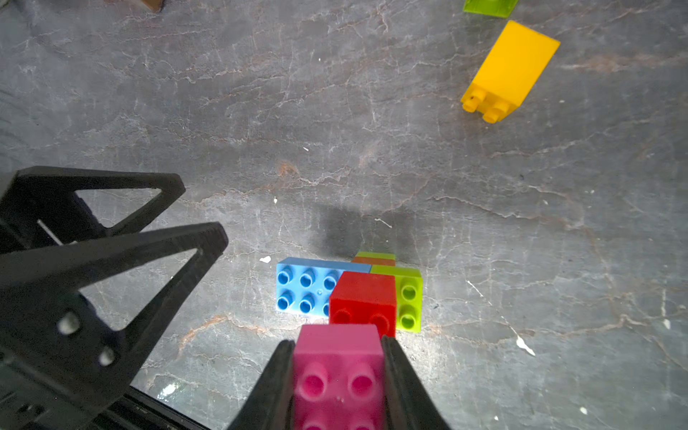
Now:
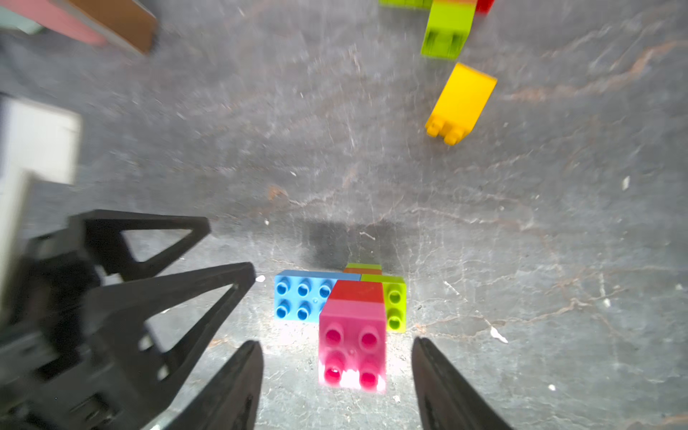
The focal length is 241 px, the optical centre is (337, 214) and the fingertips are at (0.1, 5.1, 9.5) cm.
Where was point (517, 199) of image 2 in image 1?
[566, 193]
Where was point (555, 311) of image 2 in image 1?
[599, 327]
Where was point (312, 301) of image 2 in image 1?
[316, 293]
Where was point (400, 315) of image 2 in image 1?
[414, 313]
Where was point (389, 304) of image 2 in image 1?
[402, 299]
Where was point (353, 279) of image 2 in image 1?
[361, 271]
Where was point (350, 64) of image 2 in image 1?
[377, 23]
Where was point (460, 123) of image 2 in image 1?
[506, 96]
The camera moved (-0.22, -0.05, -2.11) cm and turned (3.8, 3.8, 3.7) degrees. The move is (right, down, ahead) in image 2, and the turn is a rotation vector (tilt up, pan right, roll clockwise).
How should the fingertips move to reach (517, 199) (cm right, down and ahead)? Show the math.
Match in image 1: (566, 193)
Lens distortion: small
Corrected for the turn = (566, 193) rotated by (-3.8, -3.8, -3.7) degrees = (535, 196)
Shift in x = 535 - 517 = 18 px
Pixels from centre = 535 - 337 = 198 px
Depth = (focal length · move right - pixels from centre · move ahead) / shift = (241 · (-0.22) - 198 · (-2.11)) / 18 = (-53.02 - (-417.78)) / 18 = 364.76 / 18 = 20.3 cm
Right of the camera ≈ 15.3 cm
Down from the camera ≈ -1.2 cm
Offset = (right, down, depth) - fingertips = (15.3, -1.2, 20.3) - (0.1, 5.1, 9.5) = (15.2, -6.3, 10.8) cm
Would the fingertips close on that exact spot? no
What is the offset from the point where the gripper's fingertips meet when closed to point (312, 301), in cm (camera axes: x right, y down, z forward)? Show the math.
Match in image 1: (316, 293)
Lens distortion: small, but non-square pixels can throw off triangulation
Depth by eye ≈ 17.3 cm
Right of the camera ≈ -1.8 cm
Down from the camera ≈ 5.9 cm
Offset = (right, down, depth) - fingertips = (-1.8, 5.9, 17.3) - (0.1, 5.1, 9.5) = (-1.9, 0.8, 7.8) cm
Would the fingertips close on that exact spot? no
